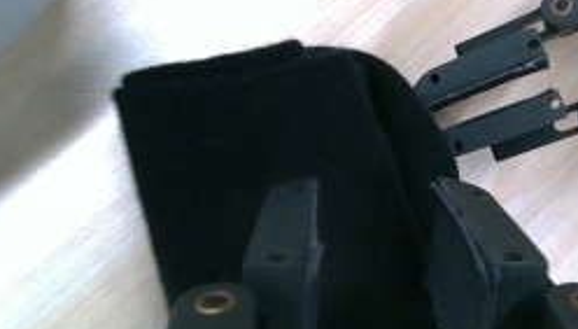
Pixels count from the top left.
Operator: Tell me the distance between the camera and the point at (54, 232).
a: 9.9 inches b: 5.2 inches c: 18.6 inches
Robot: b
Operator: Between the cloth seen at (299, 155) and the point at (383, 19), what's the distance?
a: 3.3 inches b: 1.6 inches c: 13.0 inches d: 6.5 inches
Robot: a
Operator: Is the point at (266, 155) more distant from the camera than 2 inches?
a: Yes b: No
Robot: a
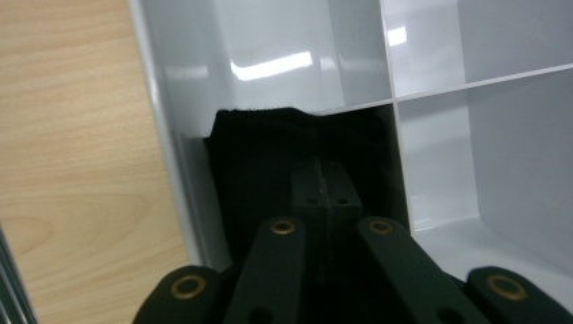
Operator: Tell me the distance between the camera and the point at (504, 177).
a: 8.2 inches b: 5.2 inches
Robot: b
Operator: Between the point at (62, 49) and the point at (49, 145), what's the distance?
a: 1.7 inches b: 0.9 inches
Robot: a
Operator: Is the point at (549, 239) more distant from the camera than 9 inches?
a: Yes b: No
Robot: b
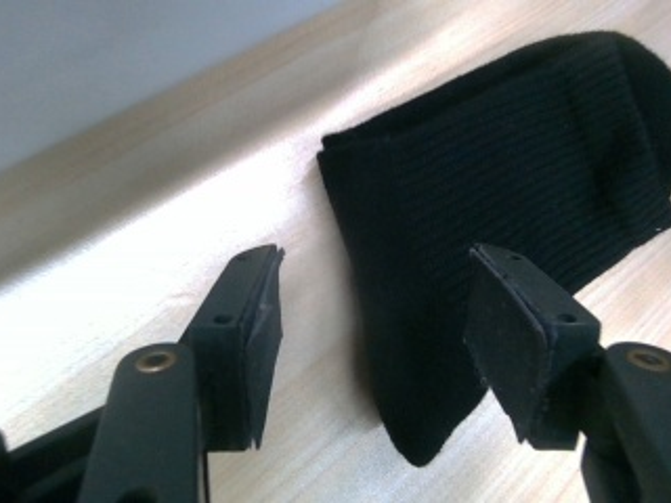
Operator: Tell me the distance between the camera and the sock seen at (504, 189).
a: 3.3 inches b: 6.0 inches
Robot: b
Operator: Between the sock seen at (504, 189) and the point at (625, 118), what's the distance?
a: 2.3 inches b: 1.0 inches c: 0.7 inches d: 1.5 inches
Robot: a
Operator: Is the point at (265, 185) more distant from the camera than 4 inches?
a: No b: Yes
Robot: b
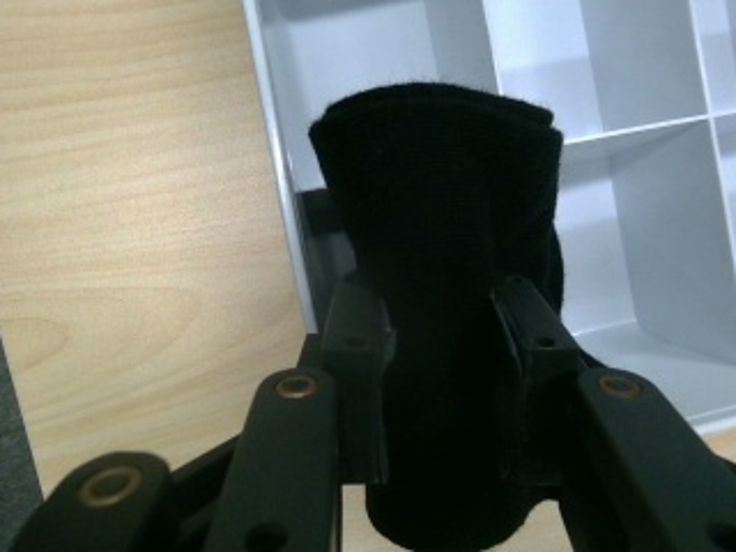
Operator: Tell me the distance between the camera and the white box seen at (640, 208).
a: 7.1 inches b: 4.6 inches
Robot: a
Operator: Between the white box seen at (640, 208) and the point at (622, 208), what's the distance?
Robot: 0.5 inches
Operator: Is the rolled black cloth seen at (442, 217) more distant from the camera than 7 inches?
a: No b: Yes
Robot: a
